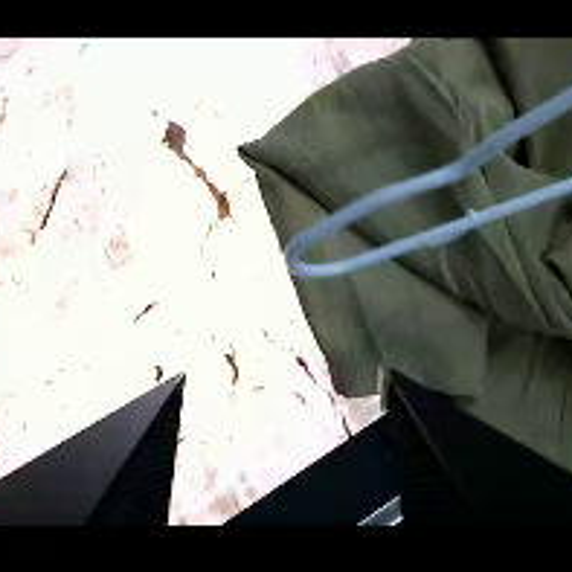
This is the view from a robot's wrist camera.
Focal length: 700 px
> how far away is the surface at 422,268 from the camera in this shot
About 0.340 meters.
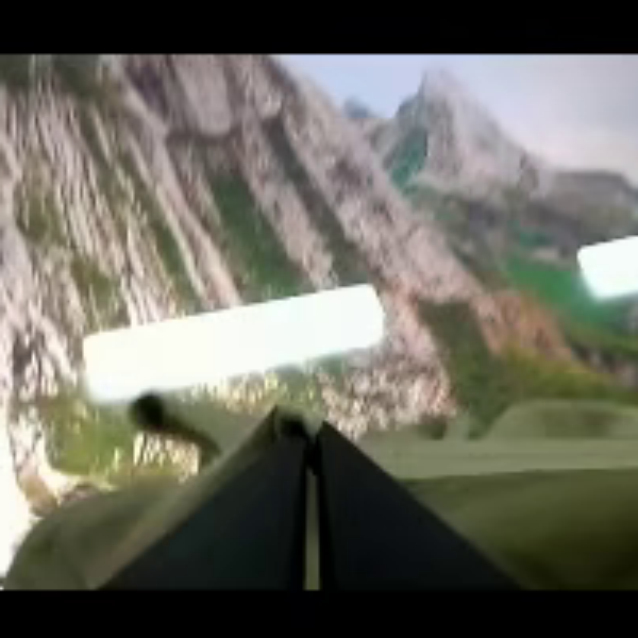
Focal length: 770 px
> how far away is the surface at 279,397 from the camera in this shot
About 0.537 meters.
